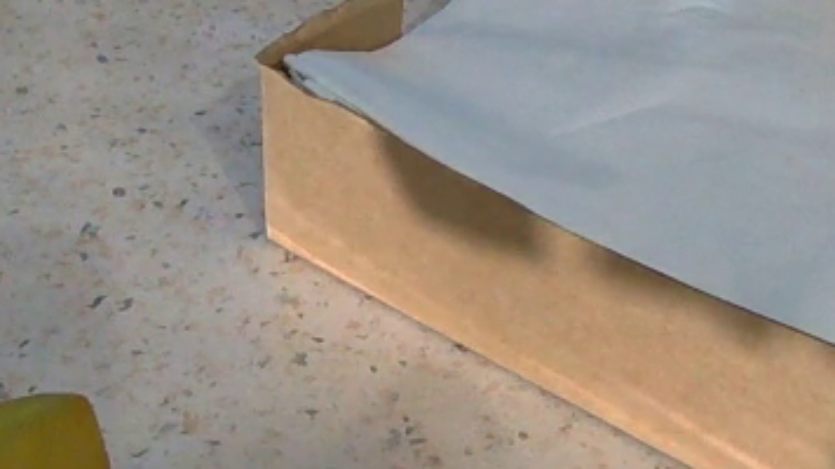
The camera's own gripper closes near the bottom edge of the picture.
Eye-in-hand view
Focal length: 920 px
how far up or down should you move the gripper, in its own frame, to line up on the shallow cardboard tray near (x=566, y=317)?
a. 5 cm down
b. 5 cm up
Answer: a
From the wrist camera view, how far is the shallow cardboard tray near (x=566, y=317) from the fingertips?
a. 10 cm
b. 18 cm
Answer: a
